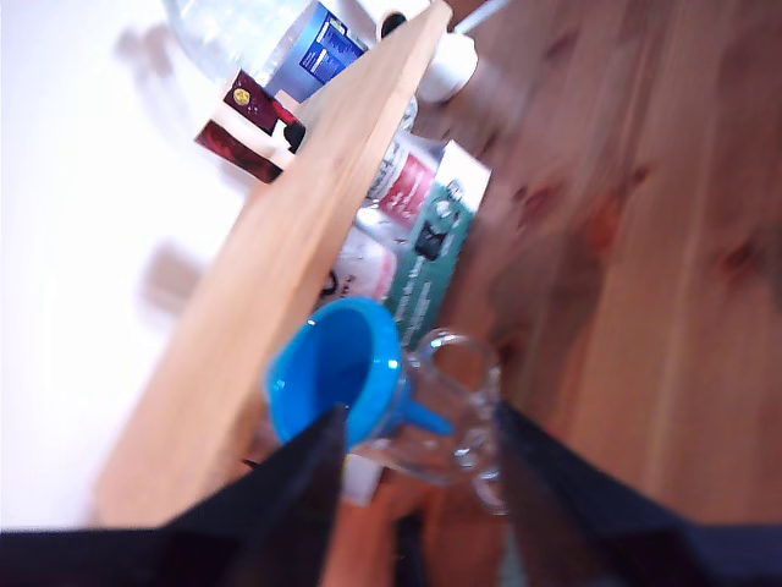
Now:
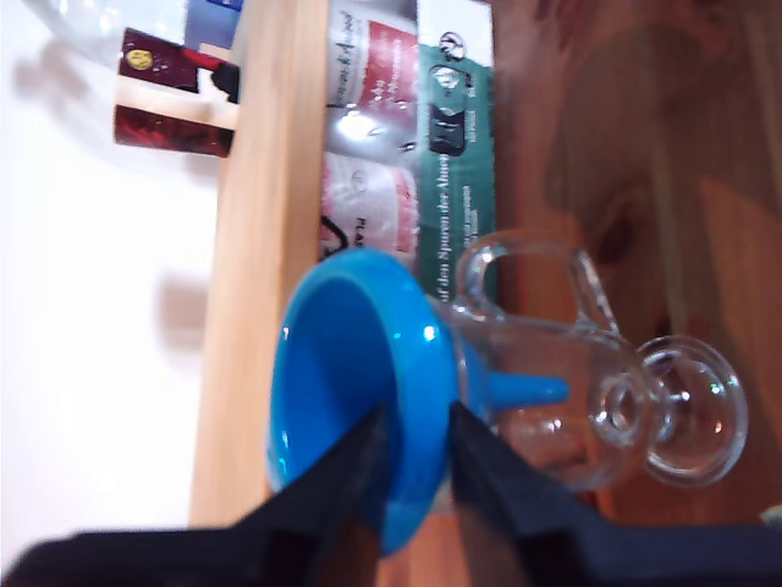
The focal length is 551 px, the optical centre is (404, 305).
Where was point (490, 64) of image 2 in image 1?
[474, 211]
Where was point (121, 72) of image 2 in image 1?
[225, 100]
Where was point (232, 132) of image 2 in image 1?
[281, 171]
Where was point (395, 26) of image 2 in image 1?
[424, 162]
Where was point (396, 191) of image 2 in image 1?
[381, 267]
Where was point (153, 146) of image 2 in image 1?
[220, 154]
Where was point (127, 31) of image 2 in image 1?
[240, 72]
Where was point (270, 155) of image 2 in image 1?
[313, 213]
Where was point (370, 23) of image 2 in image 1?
[409, 155]
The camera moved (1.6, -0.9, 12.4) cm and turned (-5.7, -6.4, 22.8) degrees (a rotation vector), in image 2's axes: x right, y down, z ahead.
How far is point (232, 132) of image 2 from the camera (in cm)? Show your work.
Match in image 1: (281, 171)
Lens distortion: small
Corrected for the turn = (281, 171) rotated by (5.7, 6.4, -22.8) degrees = (288, 164)
Shift in x = 288 - 232 = 56 px
Pixels from centre = 288 - 404 = -116 px
Depth = (focal length * move right - pixels from centre * move ahead) / shift = (551 * 1.6 - (-116) * 12.4) / 56 = (881.6 - (-1438.4)) / 56 = 2320 / 56 = 41.4 cm
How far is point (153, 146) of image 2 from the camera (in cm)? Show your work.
Match in image 1: (220, 154)
Lens distortion: small
Corrected for the turn = (220, 154) rotated by (5.7, 6.4, -22.8) degrees = (227, 173)
Shift in x = 227 - 153 = 74 px
Pixels from centre = 227 - 404 = -177 px
Depth = (focal length * move right - pixels from centre * move ahead) / shift = (551 * 1.6 - (-177) * 12.4) / 74 = (881.6 - (-2194.8)) / 74 = 3076.4 / 74 = 41.6 cm
